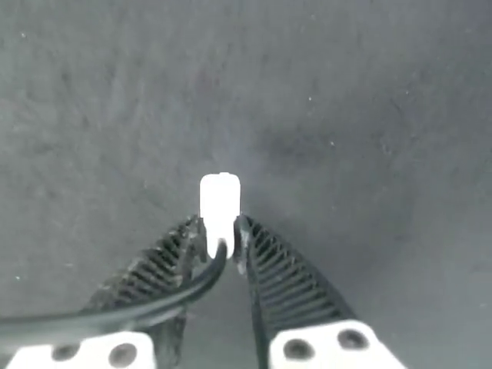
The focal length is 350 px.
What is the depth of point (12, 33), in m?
0.140
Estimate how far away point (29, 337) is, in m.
0.069
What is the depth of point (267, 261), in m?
0.105
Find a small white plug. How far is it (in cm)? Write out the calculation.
Position in the image: (220, 201)
Edges: (200, 214), (238, 215)
Span in the image = √((238 − 200)² + (215 − 214)²) = 38 px
Real span ≈ 1.5 cm
Distance = focal length × real span ÷ span in the image = 350 × 1.5 ÷ 38 = 13.8 cm
